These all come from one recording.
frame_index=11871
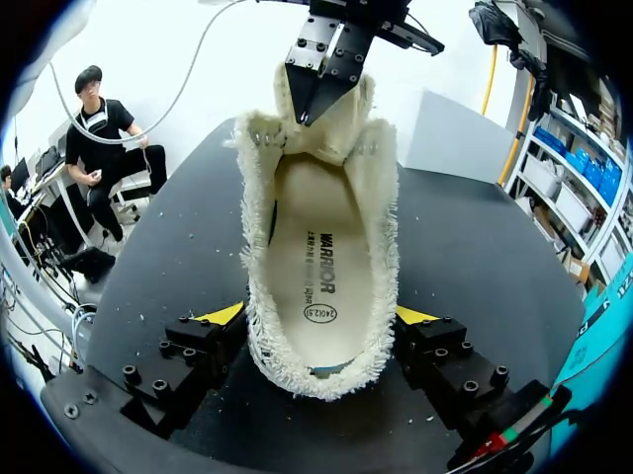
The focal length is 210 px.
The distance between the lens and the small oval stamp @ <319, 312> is 101 mm.
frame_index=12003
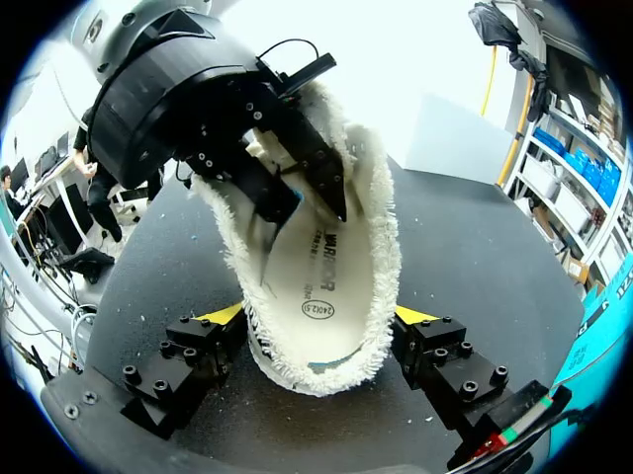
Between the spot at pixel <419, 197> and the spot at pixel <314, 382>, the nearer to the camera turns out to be the spot at pixel <314, 382>.
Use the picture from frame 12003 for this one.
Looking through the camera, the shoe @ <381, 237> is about 95 mm away.
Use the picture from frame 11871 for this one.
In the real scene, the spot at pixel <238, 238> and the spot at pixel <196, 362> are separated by 125 mm, point to point.
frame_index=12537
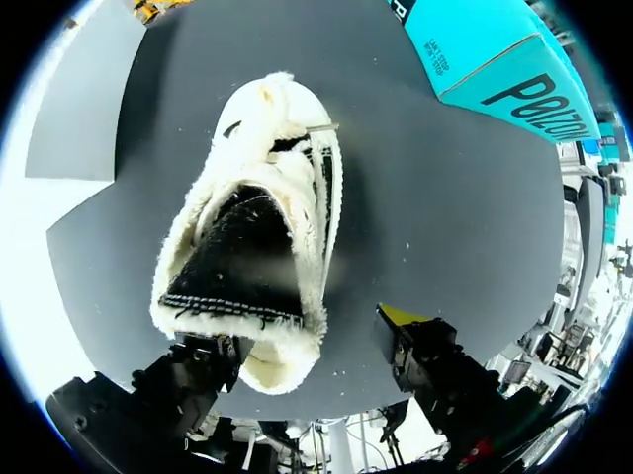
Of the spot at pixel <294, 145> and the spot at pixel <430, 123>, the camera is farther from the spot at pixel <430, 123>.
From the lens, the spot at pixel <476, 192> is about 183 mm away.
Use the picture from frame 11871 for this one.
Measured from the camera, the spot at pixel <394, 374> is 98 mm away.
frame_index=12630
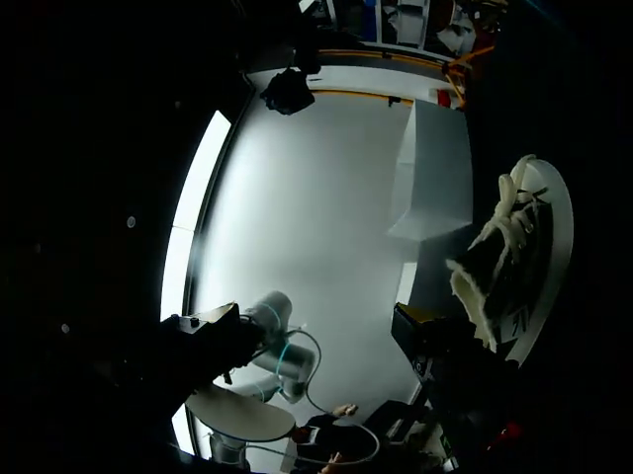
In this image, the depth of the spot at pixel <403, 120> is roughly 1565 mm.
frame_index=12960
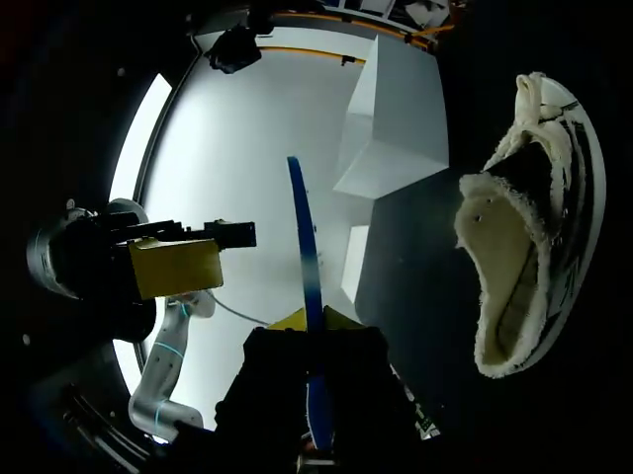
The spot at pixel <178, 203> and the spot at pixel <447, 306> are 1789 mm apart.
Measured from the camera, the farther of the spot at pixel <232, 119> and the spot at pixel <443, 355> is the spot at pixel <232, 119>.
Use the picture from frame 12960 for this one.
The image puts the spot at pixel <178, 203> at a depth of 1407 mm.
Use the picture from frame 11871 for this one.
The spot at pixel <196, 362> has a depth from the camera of 54 mm.
